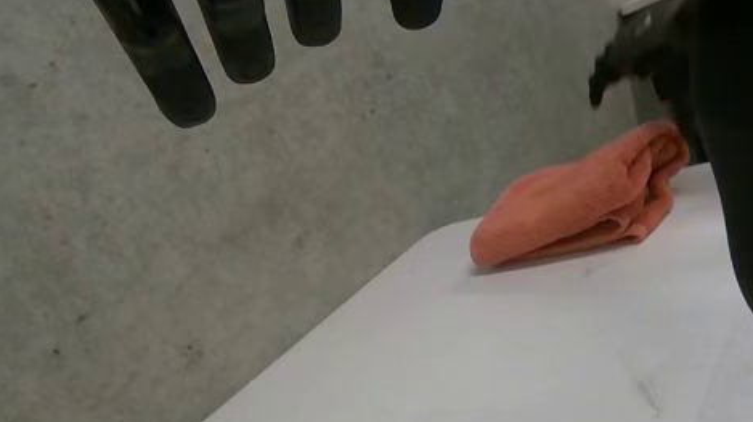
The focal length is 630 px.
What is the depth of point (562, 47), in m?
1.419
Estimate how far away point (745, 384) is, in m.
0.366
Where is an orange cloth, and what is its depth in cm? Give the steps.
Pixel: (577, 206)
Edge pixels: (470, 256), (686, 164)
Apparent size = √((686 - 470)² + (256 - 164)²) = 235 px
Actual size ≈ 24.6 cm
Depth = focal length · actual size / apparent size = 630 · 24.6 / 235 = 65.9 cm
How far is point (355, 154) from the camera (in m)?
0.929
